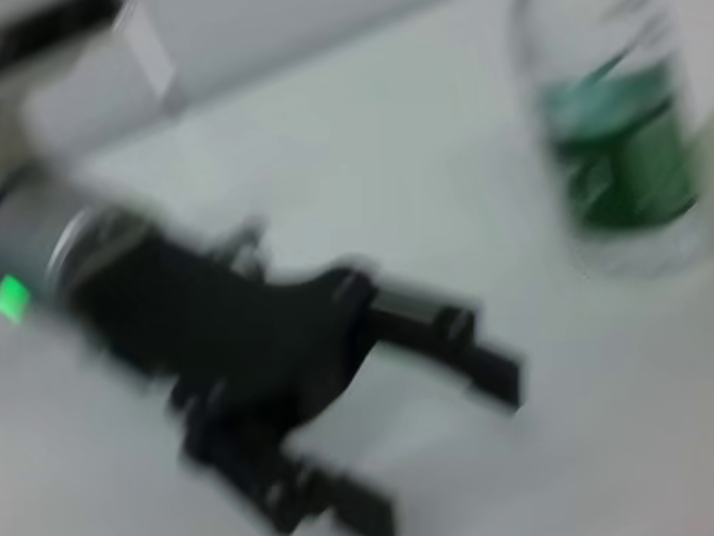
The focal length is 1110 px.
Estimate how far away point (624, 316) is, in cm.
46.8
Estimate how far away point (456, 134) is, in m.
0.65
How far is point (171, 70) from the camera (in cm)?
81.8
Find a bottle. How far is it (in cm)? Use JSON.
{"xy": [593, 41], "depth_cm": 42.2}
